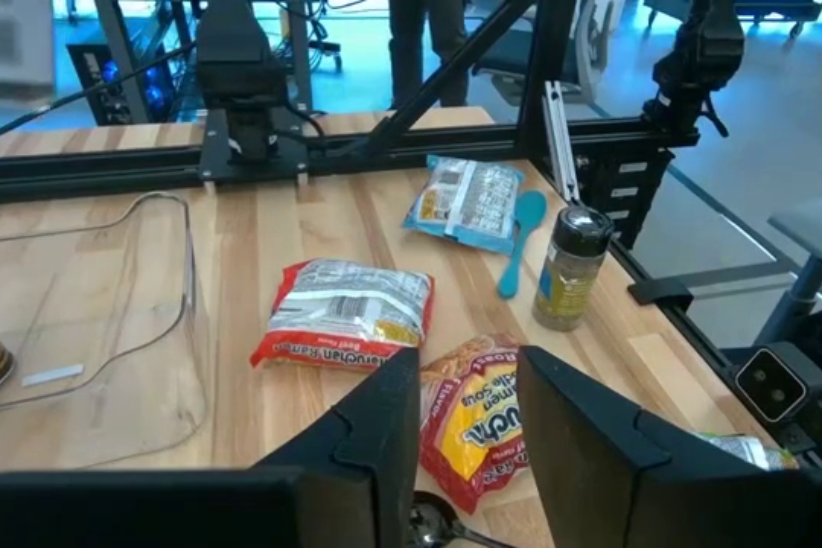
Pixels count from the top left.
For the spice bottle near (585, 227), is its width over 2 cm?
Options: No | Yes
Yes

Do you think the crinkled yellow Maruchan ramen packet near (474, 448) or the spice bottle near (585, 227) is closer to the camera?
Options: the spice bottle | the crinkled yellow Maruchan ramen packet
the crinkled yellow Maruchan ramen packet

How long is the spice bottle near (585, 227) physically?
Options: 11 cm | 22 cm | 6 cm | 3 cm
11 cm

